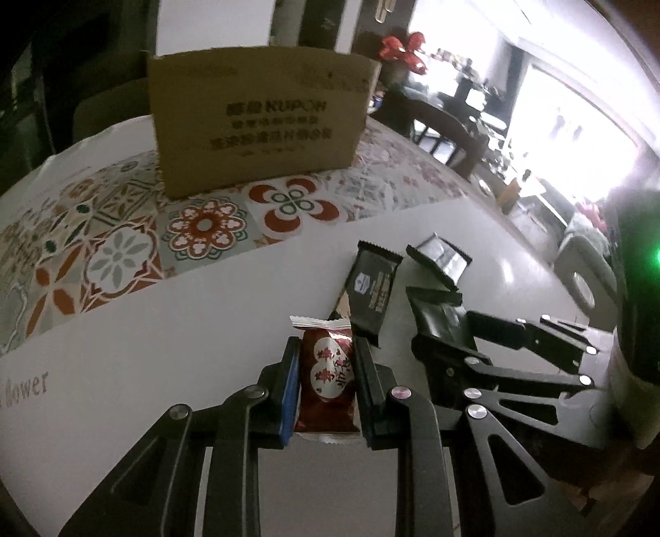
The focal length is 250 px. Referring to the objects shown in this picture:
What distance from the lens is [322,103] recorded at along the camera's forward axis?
213 mm

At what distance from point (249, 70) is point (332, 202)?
0.158 m

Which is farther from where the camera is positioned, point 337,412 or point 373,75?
point 373,75

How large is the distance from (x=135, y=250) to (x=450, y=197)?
15.34 inches

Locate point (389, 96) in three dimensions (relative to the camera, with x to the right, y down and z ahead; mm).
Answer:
(186, -549, 591)

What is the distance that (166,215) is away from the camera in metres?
0.207

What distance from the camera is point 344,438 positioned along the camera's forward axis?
8.9 centimetres

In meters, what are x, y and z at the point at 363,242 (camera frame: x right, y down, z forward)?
(0.030, -0.032, 0.207)

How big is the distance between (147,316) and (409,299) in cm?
18.6

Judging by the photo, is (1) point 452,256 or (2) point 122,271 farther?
(1) point 452,256

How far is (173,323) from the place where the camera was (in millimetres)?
148

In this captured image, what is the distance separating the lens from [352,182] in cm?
29.1

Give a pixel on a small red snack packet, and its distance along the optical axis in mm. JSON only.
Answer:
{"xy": [328, 378], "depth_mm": 96}

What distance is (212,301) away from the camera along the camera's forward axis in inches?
6.48

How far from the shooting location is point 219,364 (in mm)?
140

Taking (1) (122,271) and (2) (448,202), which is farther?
(2) (448,202)

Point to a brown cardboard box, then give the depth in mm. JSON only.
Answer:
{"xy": [260, 116], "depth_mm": 197}

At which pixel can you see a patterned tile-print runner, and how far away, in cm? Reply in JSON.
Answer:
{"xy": [124, 231], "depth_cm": 18.7}

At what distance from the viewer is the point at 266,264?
19.2 cm

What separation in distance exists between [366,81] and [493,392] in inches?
11.37
